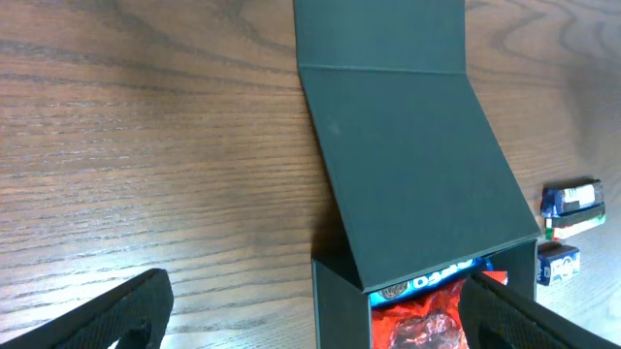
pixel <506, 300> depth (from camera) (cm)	7.4
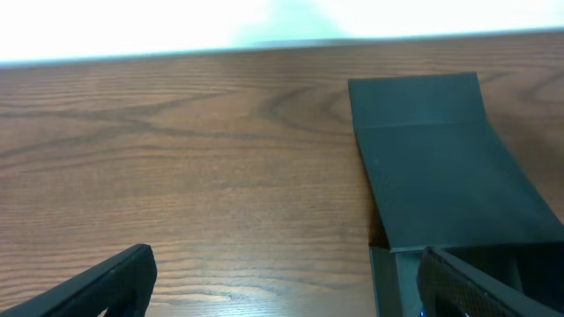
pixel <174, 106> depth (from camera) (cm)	42.3
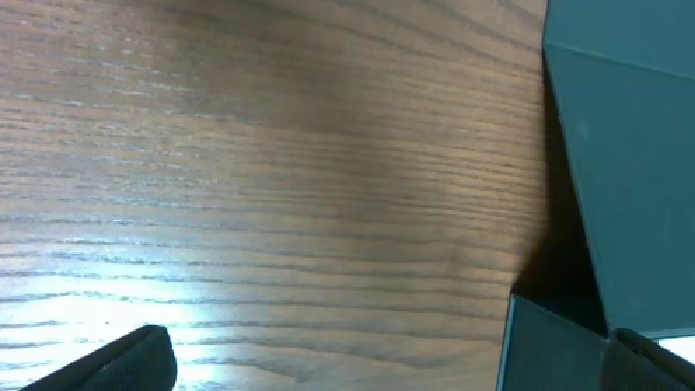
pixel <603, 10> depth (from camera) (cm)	28.9
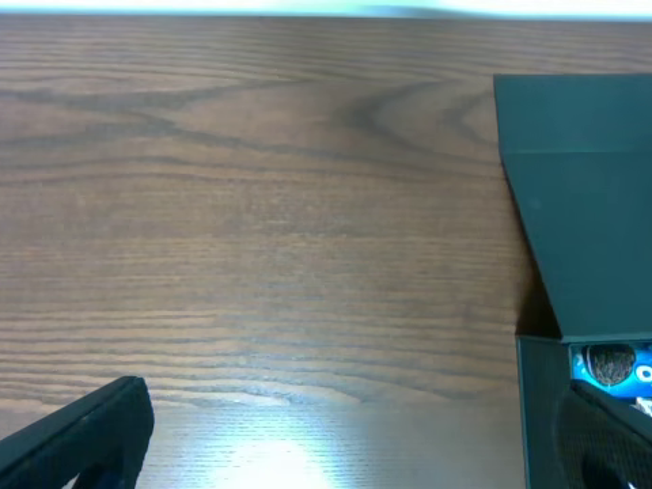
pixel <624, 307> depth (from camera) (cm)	30.6
